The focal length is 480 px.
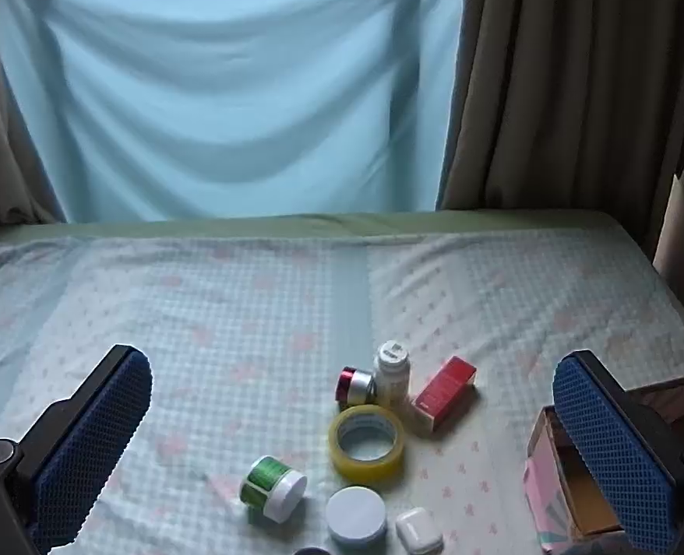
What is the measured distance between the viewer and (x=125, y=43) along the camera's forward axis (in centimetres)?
99.4

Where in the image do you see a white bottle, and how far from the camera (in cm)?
(392, 372), 61.4 cm

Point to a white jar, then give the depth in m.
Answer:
[357, 514], 0.504 m

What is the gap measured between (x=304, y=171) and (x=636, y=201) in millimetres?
847

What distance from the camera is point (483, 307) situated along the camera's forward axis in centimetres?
79.8

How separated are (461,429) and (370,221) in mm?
515

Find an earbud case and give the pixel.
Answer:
(419, 532)

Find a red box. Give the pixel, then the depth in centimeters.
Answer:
(445, 382), 64.5 centimeters

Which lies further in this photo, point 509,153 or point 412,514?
point 509,153

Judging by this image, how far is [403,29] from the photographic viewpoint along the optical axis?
99.7 cm

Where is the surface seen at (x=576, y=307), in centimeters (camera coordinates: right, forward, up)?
(41.2, 77.7, -6.1)

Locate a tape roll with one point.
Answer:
(367, 444)

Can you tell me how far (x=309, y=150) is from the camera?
1.186 metres

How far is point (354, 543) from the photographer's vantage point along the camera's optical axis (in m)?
0.489

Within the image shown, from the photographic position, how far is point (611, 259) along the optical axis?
861mm

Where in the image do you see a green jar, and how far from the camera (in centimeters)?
(273, 489), 50.7 centimeters

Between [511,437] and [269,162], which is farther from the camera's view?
[269,162]

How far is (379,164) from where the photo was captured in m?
1.215

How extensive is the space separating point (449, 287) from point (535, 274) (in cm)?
17.4

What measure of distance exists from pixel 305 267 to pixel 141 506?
0.525 metres

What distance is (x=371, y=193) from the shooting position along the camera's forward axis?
126.5cm

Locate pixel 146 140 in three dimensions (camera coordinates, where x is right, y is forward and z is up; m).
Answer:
(-0.523, 1.159, 0.351)

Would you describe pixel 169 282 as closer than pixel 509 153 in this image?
Yes
